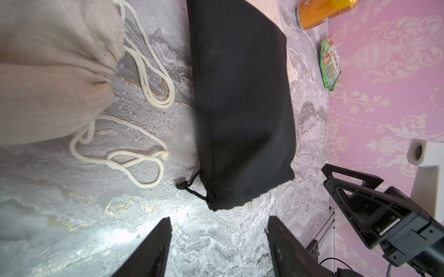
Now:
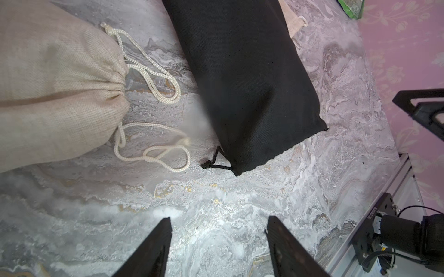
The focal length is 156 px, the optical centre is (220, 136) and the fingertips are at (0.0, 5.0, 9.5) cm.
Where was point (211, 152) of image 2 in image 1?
[186, 173]
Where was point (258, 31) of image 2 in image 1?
[269, 75]
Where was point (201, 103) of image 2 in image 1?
[192, 118]
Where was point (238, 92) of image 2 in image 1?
[236, 124]
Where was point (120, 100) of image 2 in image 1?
[105, 90]
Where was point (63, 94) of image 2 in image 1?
[23, 56]
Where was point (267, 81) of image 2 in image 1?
[267, 125]
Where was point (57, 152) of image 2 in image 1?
out of view
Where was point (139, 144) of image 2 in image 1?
[105, 143]
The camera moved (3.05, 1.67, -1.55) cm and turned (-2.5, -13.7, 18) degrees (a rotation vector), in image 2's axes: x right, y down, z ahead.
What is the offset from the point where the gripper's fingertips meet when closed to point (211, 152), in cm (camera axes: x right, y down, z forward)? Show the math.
In image 1: (186, 173)
Lens distortion: small
With the camera's turn undone = (186, 173) rotated by (2.5, 13.7, -18) degrees = (235, 168)
Parallax in x = 235 - 211 = 24 px
Pixels from centre = 235 - 220 = 15 px
Depth = (focal length * move right - pixels from centre * move ahead) / parallax = (156 * 3.05 - 15 * (-1.55)) / 24 = (475.8 - (-23.25)) / 24 = 499.05 / 24 = 20.8 cm
Right of the camera = (x - centre x) * depth / focal length = (211 - 220) * 20.8 / 156 = -1.2 cm
Down from the camera = (y - centre y) * depth / focal length = (152 - 136) * 20.8 / 156 = 2.1 cm
Offset = (right, down, depth) - fingertips = (-1.2, 2.1, 20.8) - (0.0, 5.0, 9.5) = (-1.2, -2.9, 11.3) cm
If I closed now, would that point be between the fingertips? no
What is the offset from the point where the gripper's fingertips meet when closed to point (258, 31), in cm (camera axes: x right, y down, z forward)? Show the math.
In image 1: (269, 75)
Lens distortion: small
With the camera's turn undone = (269, 75) rotated by (2.5, 13.7, -18) degrees = (289, 41)
Parallax in x = 289 - 258 = 31 px
Pixels from centre = 289 - 220 = 69 px
Depth = (focal length * move right - pixels from centre * move ahead) / parallax = (156 * 3.05 - 69 * (-1.55)) / 31 = (475.8 - (-106.95)) / 31 = 582.75 / 31 = 18.8 cm
Right of the camera ~ 4.6 cm
Down from the camera ~ -11.8 cm
Offset = (right, down, depth) - fingertips = (4.6, -11.8, 18.8) - (0.0, 5.0, 9.5) = (4.6, -16.8, 9.3) cm
If I closed now, would that point be between the fingertips? no
